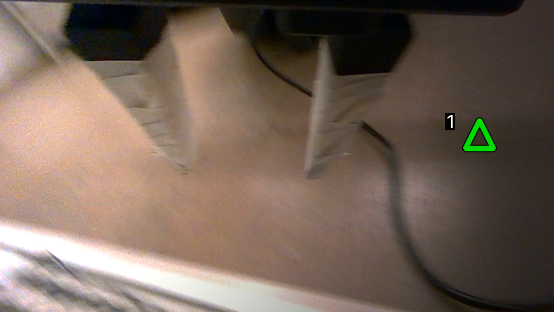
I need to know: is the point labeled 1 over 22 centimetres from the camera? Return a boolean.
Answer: True
